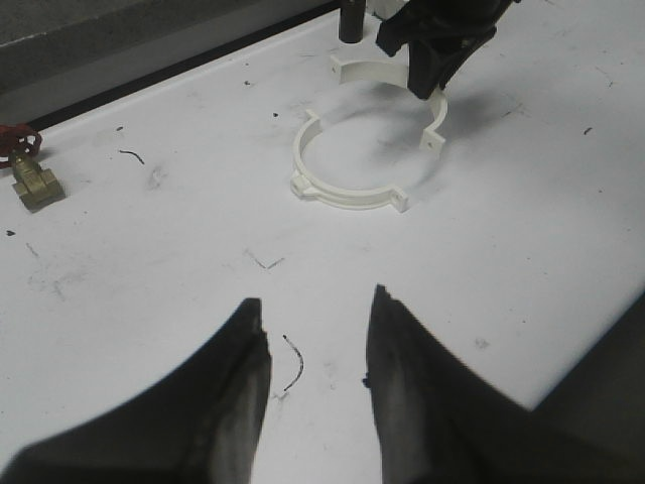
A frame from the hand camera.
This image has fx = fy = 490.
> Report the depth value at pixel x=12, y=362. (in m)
0.353 metres
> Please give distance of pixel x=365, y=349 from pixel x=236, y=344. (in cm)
28.4 centimetres
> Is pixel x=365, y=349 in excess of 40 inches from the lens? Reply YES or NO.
NO
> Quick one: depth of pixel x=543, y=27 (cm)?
65.1 centimetres
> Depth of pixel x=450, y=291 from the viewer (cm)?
39.8 centimetres
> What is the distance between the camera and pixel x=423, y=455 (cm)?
7.9 centimetres
